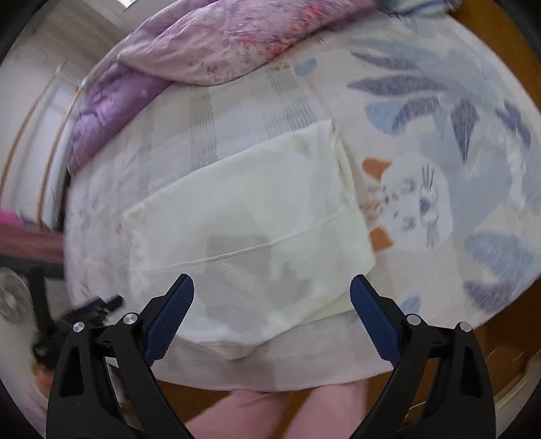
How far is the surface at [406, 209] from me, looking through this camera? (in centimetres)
About 27.8 centimetres.
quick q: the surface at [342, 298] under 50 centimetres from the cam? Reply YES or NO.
YES
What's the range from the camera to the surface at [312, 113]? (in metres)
It's 0.355 metres away.
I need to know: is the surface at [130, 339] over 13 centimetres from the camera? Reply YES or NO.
NO
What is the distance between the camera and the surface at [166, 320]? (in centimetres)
It's 8.9 centimetres away.
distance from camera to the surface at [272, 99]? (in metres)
The depth is 0.387 metres.
